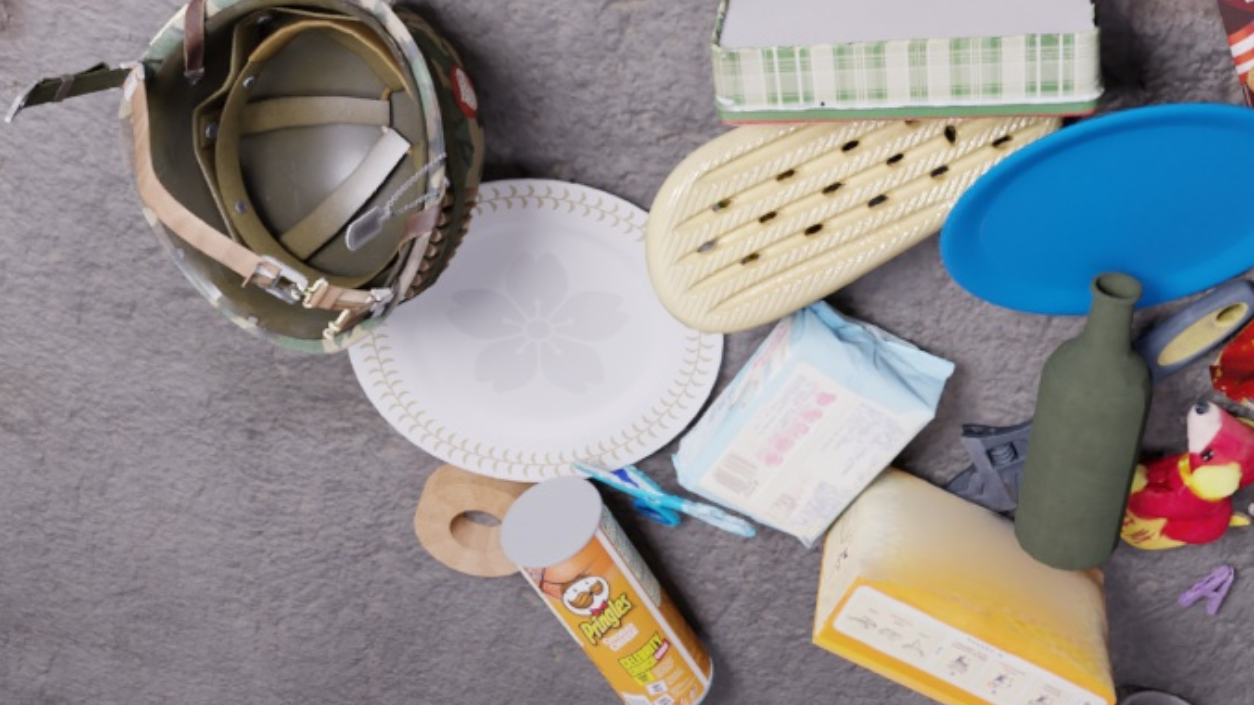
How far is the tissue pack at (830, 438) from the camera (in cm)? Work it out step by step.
Edges: (887, 332), (738, 511)
True span across the view ≈ 15.5 cm
Span in the image = √((887 - 738)² + (511 - 332)²) = 233 px
Focal length ≈ 1700 px
Depth = focal length · true span / span in the image = 1700 · 15.5 / 233 = 113.1 cm
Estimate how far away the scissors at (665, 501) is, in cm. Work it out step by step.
Edges: (582, 462), (746, 536)
True span across the view ≈ 12.5 cm
Span in the image = √((746 - 582)² + (536 - 462)²) = 180 px
Depth = focal length · true span / span in the image = 1700 · 12.5 / 180 = 118.1 cm
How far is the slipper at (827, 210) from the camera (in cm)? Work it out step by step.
Edges: (669, 312), (1059, 117)
True span across the view ≈ 25.6 cm
Span in the image = √((1059 - 669)² + (312 - 117)²) = 436 px
Depth = focal length · true span / span in the image = 1700 · 25.6 / 436 = 99.8 cm
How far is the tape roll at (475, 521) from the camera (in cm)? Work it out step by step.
Edges: (418, 540), (515, 564)
True span across the view ≈ 7.2 cm
Span in the image = √((515 - 418)² + (564 - 540)²) = 100 px
Depth = focal length · true span / span in the image = 1700 · 7.2 / 100 = 122.4 cm
